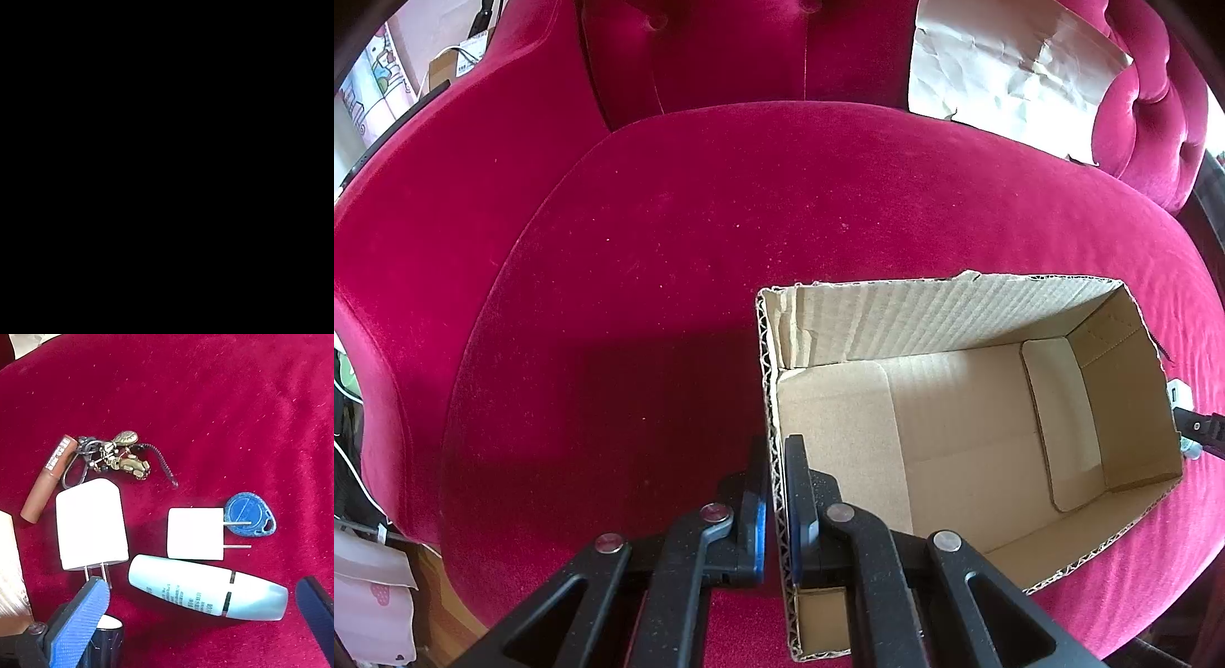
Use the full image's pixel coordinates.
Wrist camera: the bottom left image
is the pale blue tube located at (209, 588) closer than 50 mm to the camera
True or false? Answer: False.
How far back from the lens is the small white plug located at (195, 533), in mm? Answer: Maybe 122 mm.
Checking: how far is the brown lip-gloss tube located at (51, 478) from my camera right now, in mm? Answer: Approximately 165 mm.
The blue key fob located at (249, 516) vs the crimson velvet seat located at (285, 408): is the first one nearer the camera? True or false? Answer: True.
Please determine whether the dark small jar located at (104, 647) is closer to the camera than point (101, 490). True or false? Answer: True.
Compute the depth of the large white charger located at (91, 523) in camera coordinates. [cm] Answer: Somewhere near 13.6 cm.
